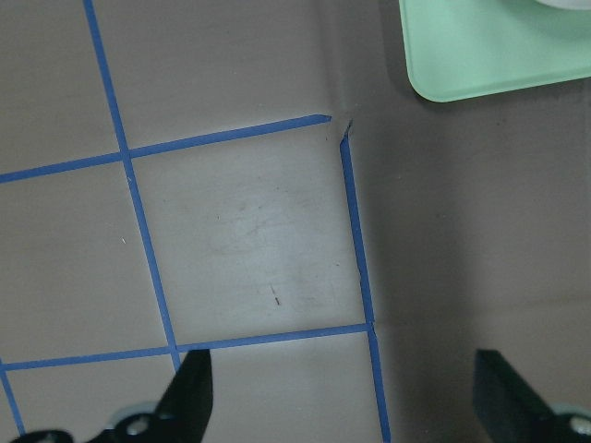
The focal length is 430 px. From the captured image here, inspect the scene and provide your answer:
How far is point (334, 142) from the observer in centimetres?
45.7

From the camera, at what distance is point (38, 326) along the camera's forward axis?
0.544 m

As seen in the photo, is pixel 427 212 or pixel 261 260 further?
pixel 261 260

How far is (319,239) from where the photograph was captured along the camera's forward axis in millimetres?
481

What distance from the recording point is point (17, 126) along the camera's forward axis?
0.488m

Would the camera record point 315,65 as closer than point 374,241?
Yes

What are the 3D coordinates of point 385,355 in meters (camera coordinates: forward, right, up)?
(0.503, 0.096, -0.157)

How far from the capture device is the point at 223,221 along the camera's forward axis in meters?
0.487

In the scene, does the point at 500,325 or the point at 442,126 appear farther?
the point at 500,325

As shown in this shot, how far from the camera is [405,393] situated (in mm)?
511

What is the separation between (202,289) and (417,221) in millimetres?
258

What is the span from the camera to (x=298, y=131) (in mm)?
458

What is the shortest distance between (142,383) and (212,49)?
41.2 centimetres

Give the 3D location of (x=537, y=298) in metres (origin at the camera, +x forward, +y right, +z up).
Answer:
(0.470, 0.256, -0.084)

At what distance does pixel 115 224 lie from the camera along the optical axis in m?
0.502

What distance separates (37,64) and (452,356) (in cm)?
56.7

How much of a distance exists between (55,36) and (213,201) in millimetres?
243

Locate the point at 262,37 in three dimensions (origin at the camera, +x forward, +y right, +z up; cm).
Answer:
(44.2, -4.2, 18.8)

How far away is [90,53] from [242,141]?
18.8cm

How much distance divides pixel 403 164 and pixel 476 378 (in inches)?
13.56

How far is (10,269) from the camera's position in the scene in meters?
0.530
